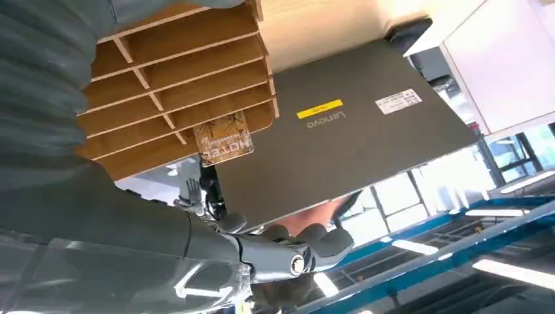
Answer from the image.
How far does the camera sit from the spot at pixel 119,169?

30.0cm.

